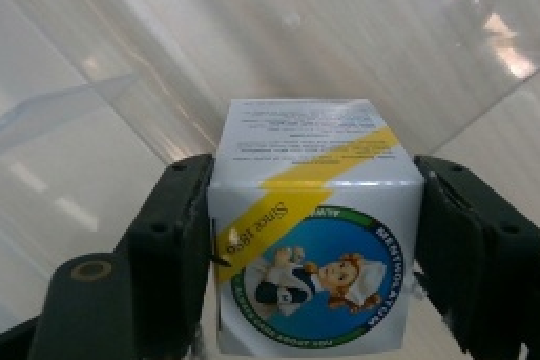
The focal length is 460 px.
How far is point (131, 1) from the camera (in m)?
0.157
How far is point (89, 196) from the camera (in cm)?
17.6
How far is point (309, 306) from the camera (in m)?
0.094
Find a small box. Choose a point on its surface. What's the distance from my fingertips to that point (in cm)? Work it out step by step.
Where the fingertips would meet: at (308, 190), depth ≈ 11.2 cm
Small box: at (314, 190), depth ≈ 8.7 cm
Ahead = object depth - fingertip depth = 8.7 - 11.2 = -2.5 cm
Right of the fingertips ≈ -0.1 cm
Down from the fingertips ≈ -0.1 cm
Distance = √(ahead² + right² + down²) = √((-2.5)² + (-0.1)² + (-0.1)²) = 2.5 cm
